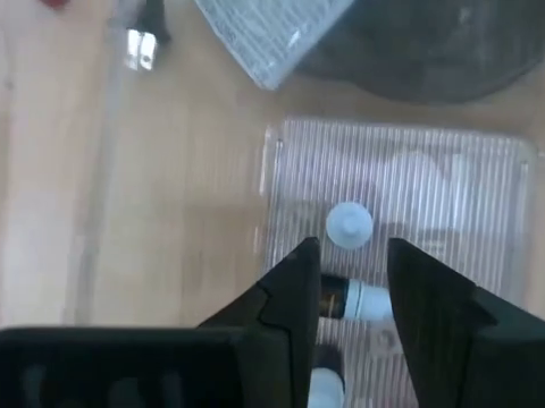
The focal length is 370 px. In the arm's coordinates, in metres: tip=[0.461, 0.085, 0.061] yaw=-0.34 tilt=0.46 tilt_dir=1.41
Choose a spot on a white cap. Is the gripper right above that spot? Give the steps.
White cap: pixel (350, 224)
Where the gripper would land: (352, 255)
Error right in the image ≈ -0.002 m
Error up in the image ≈ 0.014 m
Image right, in the arm's axes = (cos(yaw), sin(yaw)) = (cos(-0.34), sin(-0.34)) = (0.943, -0.333)
Image up, in the arm's axes = (-sin(yaw), cos(yaw)) = (0.333, 0.943)
Move = error right × image right + error up × image up = -0.002 × (0.943, -0.333) + 0.014 × (0.333, 0.943) = (0.003, 0.014) m
New position = tip + move = (0.461, 0.085) + (0.003, 0.014) = (0.464, 0.099) m
Distance to move = √(0.003² + 0.014²) = 0.014 m
Lined up (within 0.02 m)? 0.014 < 0.02, so yes
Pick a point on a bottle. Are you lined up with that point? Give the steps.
Bottle: pixel (355, 303)
Where the gripper would land: (352, 255)
Error right in the image ≈ 0.000 m
Error up in the image ≈ -0.018 m
Image right, in the arm's axes = (cos(yaw), sin(yaw)) = (cos(-0.34), sin(-0.34)) = (0.943, -0.333)
Image up, in the arm's axes = (-sin(yaw), cos(yaw)) = (0.333, 0.943)
Move = error right × image right + error up × image up = 0.000 × (0.943, -0.333) + (-0.018) × (0.333, 0.943) = (-0.006, -0.017) m
New position = tip + move = (0.461, 0.085) + (-0.006, -0.017) = (0.455, 0.068) m
Distance to move = √((-0.006)² + (-0.017)²) = 0.018 m
Lined up (within 0.02 m)? 0.018 < 0.02, so yes
